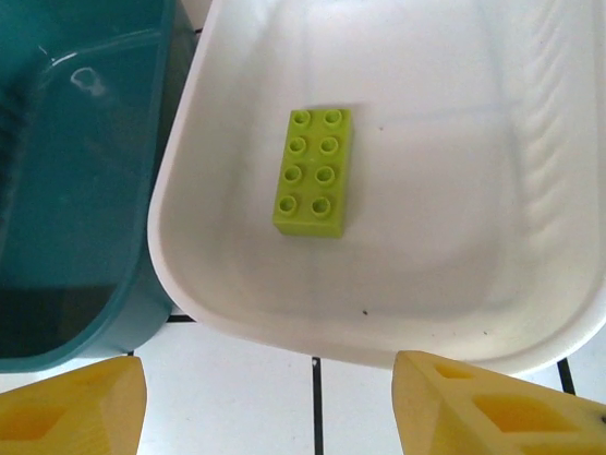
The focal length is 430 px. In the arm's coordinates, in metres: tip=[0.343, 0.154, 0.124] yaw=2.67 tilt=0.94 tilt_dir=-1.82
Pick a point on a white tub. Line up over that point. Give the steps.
White tub: at (464, 58)
Where the gripper would land: (340, 399)
Offset right in the image ≈ 0.084 m
Offset up in the image ≈ 0.166 m
Image right, in the arm's axes = (cos(yaw), sin(yaw)) = (cos(2.67), sin(2.67)) = (-0.891, 0.454)
Image up, in the arm's axes = (-sin(yaw), cos(yaw)) = (-0.454, -0.891)
Move = offset right · image right + offset up · image up = 0.084 · (-0.891, 0.454) + 0.166 · (-0.454, -0.891) = (-0.150, -0.110) m
Target = tip + move = (0.343, 0.154) + (-0.150, -0.110) = (0.193, 0.044) m
Length of the move = √((-0.150)² + (-0.110)²) = 0.186 m
Lined up already (within 0.02 m)? 0.186 ≥ 0.02, so no
